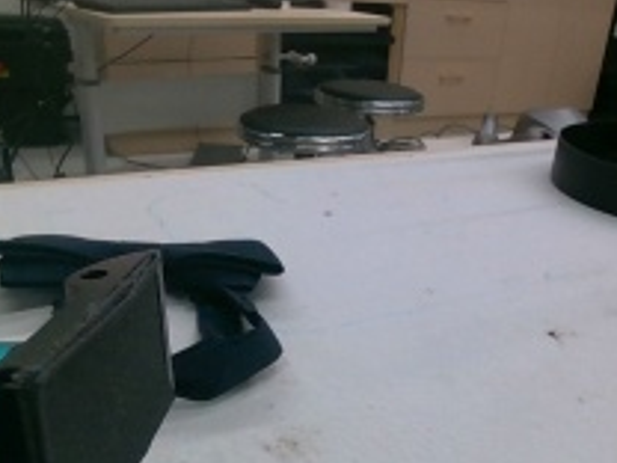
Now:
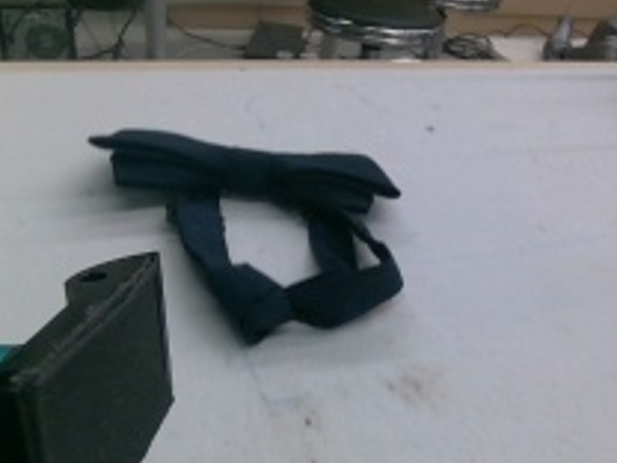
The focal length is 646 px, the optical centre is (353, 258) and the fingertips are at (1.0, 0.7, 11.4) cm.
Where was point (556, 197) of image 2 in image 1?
[445, 262]
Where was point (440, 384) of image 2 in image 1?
[317, 441]
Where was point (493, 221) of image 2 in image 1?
[382, 288]
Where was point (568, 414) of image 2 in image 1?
[444, 456]
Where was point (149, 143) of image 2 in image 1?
[35, 244]
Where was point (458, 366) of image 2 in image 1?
[336, 422]
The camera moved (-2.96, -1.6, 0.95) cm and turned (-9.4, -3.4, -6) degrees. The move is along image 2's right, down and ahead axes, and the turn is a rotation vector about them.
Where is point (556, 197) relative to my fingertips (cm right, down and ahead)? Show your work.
Match in image 1: (445, 262)
Lens distortion: small
With the camera's turn undone = (445, 262) rotated by (9.4, 3.4, 6) degrees = (490, 167)
Disparity in x = 490 - 556 = -66 px
Pixels from centre = 490 - 353 = 137 px
Depth = (focal length × move right - pixels from centre × move ahead) / disparity = (646 × (-2.96) - 137 × 0.95) / (-66) = (-1912.16 - 130.15) / (-66) = -2042.31 / (-66) = 30.9 cm
Right of the camera = (x - centre x) × depth / focal length = (556 - 353) × 30.9 / 646 = 9.7 cm
Down from the camera = (y - centre y) × depth / focal length = (197 - 258) × 30.9 / 646 = -2.9 cm
Offset = (right, down, depth) - fingertips = (9.7, -2.9, 30.9) - (1.0, 0.7, 11.4) = (8.7, -3.6, 19.5) cm
Would closing now pinch that exact spot? no
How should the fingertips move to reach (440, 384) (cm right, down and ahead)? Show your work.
Match in image 1: (317, 441)
Lens distortion: small
With the camera's turn undone = (317, 441) rotated by (9.4, 3.4, 6) degrees = (343, 328)
Disparity in x = 343 - 440 = -97 px
Pixels from centre = 343 - 353 = -10 px
Depth = (focal length × move right - pixels from centre × move ahead) / disparity = (646 × (-2.96) - (-10) × 0.95) / (-97) = (-1912.16 - (-9.5)) / (-97) = -1902.66 / (-97) = 19.6 cm
Right of the camera = (x - centre x) × depth / focal length = (440 - 353) × 19.6 / 646 = 2.6 cm
Down from the camera = (y - centre y) × depth / focal length = (384 - 258) × 19.6 / 646 = 3.8 cm
Offset = (right, down, depth) - fingertips = (2.6, 3.8, 19.6) - (1.0, 0.7, 11.4) = (1.6, 3.1, 8.2) cm
Would closing now pinch that exact spot? no
